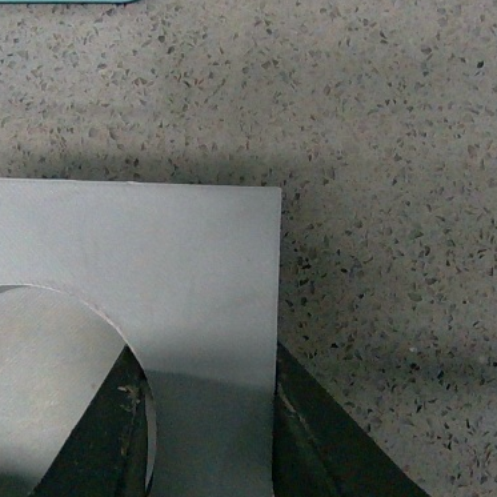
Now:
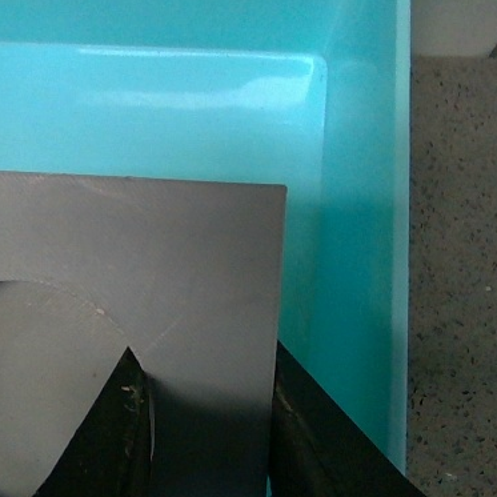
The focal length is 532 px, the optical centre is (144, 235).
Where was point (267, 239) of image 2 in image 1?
moved
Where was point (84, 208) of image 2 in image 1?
moved
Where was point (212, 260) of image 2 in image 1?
moved
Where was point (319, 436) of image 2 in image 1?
on the gripper
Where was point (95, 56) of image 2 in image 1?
out of view
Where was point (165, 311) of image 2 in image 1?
moved
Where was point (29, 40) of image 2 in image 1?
out of view
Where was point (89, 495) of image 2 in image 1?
on the gripper
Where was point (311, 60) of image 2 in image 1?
out of view
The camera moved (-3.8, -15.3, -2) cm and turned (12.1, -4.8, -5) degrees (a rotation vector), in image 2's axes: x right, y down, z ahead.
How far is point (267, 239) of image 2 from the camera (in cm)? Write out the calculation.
In image 1: it moved, so can't triangulate
Depth by eye ≈ 8.6 cm
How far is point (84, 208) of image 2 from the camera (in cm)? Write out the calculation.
In image 1: it moved, so can't triangulate
Depth by eye ≈ 9.1 cm
